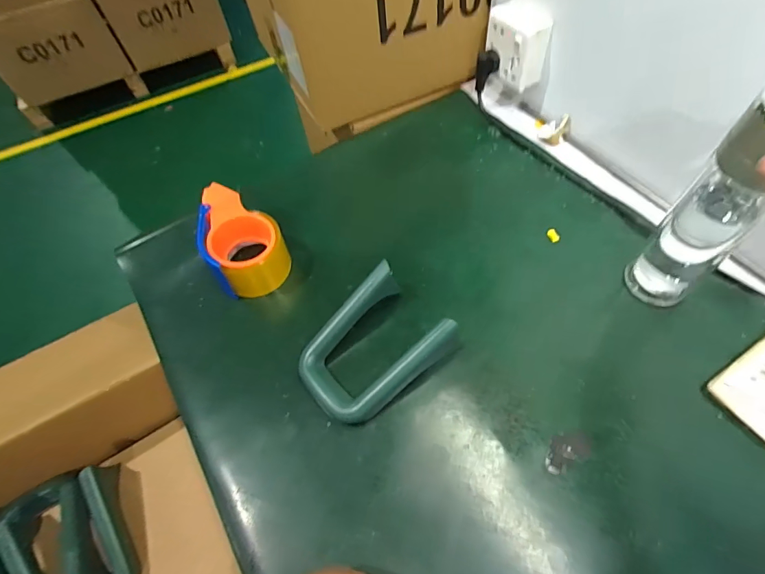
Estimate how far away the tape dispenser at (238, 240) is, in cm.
52.8
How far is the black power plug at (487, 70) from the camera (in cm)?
63.7
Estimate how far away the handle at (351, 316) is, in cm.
44.5
